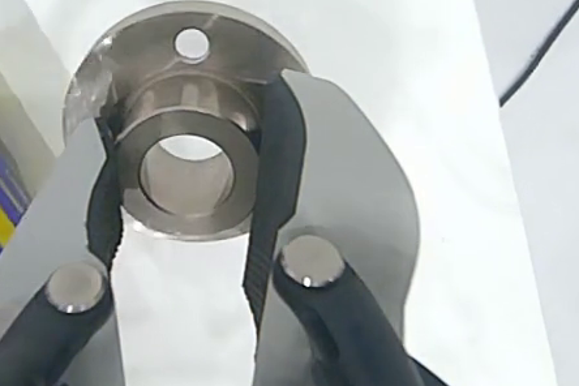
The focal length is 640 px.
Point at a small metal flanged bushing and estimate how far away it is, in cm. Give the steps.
Pixel: (178, 81)
Endpoints: (135, 219), (215, 4)
Size in pixels = sqrt((215 - 135)**2 + (219 - 4)**2) = 229 px
Real size ~ 4.7 cm
Depth = focal length * real size / size in pixels = 640 * 4.7 / 229 = 13.1 cm
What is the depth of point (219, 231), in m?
0.13
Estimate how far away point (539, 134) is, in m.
0.82
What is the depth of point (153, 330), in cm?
23.4
